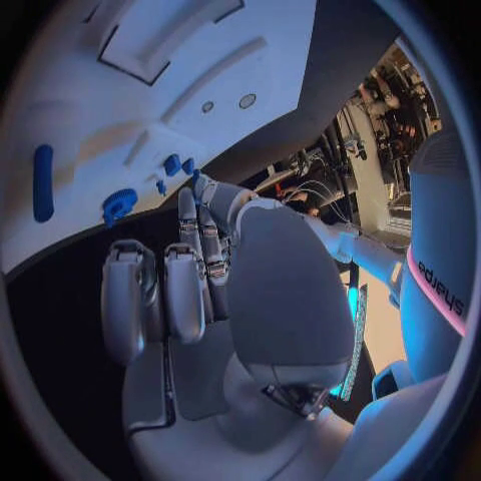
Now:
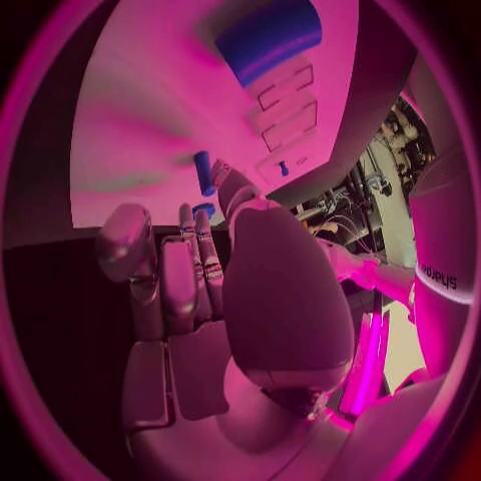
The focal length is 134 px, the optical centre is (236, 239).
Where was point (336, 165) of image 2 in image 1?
[308, 119]
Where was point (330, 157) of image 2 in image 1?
[299, 104]
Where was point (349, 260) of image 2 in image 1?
[323, 231]
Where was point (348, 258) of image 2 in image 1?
[322, 229]
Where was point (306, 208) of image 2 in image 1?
[277, 170]
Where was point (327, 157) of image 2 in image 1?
[294, 104]
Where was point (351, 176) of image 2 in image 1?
[327, 138]
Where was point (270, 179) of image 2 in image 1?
[204, 139]
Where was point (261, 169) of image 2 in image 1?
[177, 126]
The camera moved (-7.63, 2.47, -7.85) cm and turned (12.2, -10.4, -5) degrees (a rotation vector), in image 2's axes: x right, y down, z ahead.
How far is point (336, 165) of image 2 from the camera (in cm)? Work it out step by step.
In image 1: (308, 119)
Lens distortion: too large to triangulate
Depth ~ 32.9 cm
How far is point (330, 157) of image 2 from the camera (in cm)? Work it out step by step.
In image 1: (299, 104)
Lens distortion: too large to triangulate
Depth ~ 26.3 cm
